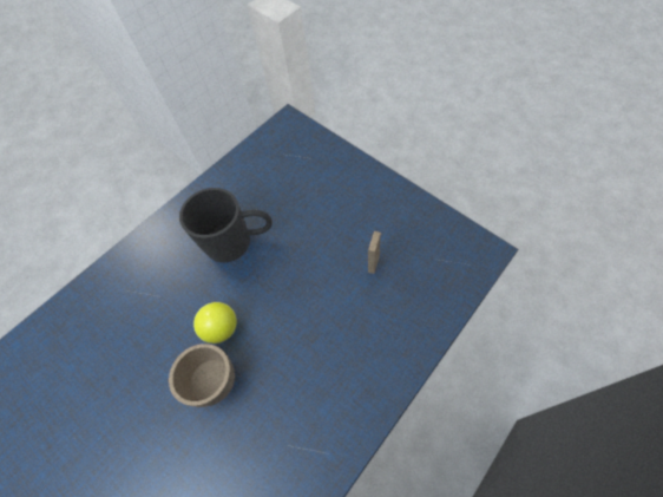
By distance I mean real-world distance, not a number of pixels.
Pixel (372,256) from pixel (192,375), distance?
29.8 cm
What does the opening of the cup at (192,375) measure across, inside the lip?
6.7 cm
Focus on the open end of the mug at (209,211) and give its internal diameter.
7.7 cm
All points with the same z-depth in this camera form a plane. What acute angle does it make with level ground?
27°
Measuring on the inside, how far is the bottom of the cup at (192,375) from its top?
4.8 cm
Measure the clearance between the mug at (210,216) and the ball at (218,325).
7.6 cm
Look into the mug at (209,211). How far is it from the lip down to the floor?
9.1 cm
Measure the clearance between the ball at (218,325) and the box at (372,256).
20.6 cm
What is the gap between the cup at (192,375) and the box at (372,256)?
23.4 cm
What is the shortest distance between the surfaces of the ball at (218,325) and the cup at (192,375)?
0.9 cm
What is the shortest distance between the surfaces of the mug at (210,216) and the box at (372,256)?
16.0 cm
